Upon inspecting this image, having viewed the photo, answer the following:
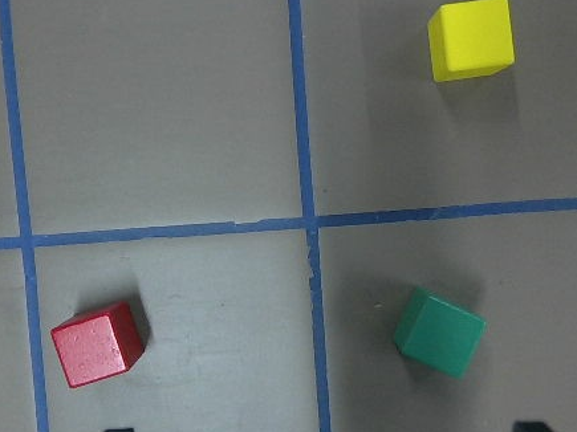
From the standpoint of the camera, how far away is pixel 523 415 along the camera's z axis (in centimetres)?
51.4

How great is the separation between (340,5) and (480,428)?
36.6cm

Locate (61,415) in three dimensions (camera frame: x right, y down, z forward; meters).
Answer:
(-0.193, 0.170, 0.516)

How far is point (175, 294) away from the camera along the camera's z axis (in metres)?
0.511

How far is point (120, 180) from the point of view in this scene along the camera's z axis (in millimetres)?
506

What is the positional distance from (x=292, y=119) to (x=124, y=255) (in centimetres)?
17.9

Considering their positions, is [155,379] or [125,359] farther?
[155,379]

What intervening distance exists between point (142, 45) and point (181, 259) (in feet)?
0.584

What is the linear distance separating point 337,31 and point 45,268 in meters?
0.311

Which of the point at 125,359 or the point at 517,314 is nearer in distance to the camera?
the point at 125,359

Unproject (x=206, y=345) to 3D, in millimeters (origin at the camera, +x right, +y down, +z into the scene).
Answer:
(-69, 108, 513)

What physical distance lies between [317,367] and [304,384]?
1.8 centimetres

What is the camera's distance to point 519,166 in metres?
0.504

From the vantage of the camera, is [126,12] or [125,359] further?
[126,12]

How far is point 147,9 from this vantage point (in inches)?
19.63

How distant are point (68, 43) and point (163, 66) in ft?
0.266

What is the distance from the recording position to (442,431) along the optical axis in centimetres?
51.5

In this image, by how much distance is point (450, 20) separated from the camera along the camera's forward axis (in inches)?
17.70

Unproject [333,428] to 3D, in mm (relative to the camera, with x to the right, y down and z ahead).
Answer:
(38, 178, 515)

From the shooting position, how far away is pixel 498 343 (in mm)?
511

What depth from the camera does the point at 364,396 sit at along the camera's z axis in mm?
514
